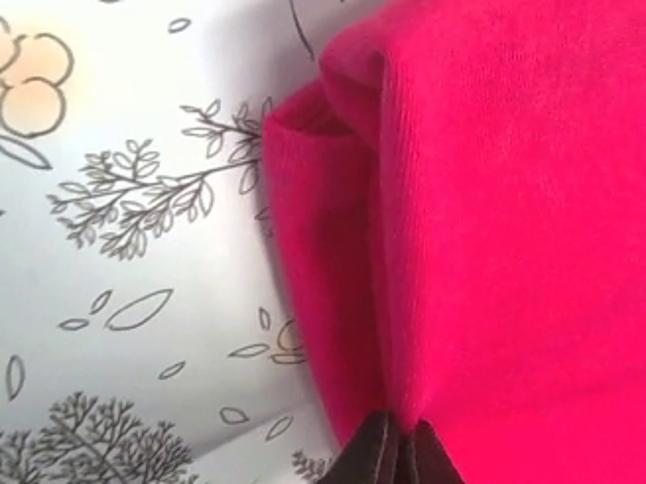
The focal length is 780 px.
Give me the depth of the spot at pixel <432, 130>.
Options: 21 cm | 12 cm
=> 12 cm
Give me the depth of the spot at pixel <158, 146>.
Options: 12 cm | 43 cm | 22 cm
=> 12 cm
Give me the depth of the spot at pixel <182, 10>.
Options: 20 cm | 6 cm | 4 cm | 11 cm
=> 11 cm
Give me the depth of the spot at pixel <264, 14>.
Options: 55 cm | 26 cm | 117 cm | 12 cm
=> 12 cm
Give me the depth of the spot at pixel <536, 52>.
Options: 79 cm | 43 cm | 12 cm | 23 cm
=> 12 cm
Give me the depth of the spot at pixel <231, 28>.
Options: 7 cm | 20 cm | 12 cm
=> 12 cm
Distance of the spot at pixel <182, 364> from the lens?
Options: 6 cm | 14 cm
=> 14 cm
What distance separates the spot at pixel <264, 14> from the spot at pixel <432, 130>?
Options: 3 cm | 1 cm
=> 3 cm
